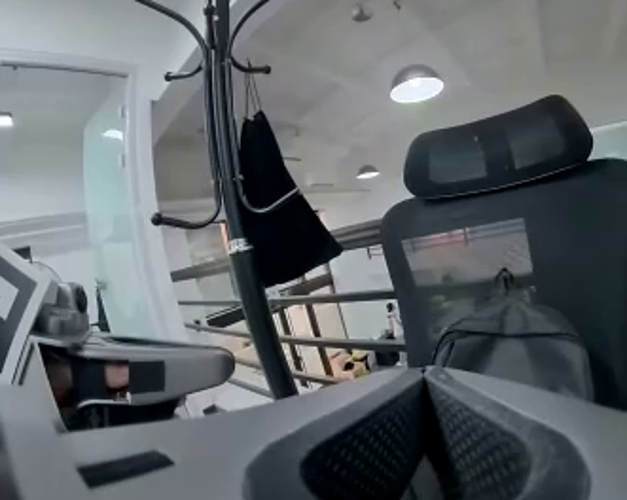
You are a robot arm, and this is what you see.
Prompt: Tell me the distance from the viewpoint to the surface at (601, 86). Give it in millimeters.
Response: 2477 mm

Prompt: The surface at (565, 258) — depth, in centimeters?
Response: 34 cm

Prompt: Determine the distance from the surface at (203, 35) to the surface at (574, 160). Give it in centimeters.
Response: 75 cm

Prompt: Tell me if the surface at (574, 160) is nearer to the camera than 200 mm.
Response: no

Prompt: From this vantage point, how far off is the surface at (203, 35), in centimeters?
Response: 52 cm

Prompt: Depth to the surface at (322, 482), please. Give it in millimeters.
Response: 66 mm

